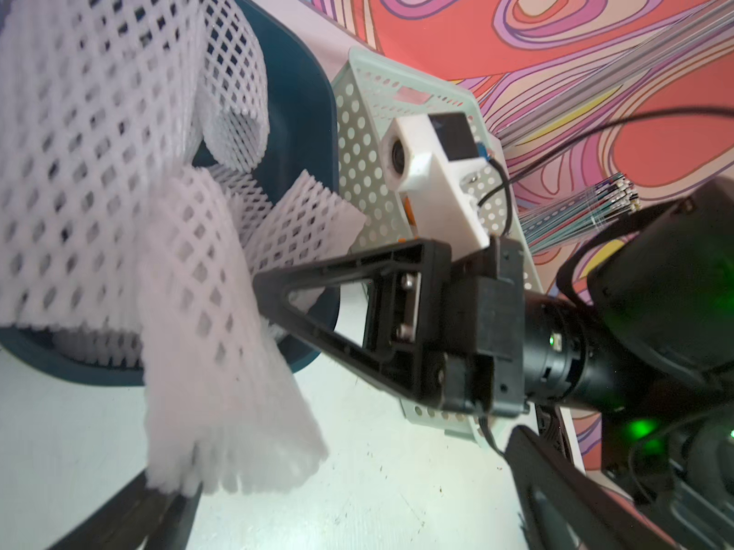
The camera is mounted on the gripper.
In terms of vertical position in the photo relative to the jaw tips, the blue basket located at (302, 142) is further up.
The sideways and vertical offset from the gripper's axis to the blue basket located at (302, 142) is 2 inches to the left and 2 inches up.
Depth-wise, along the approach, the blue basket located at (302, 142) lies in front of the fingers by 9 inches.
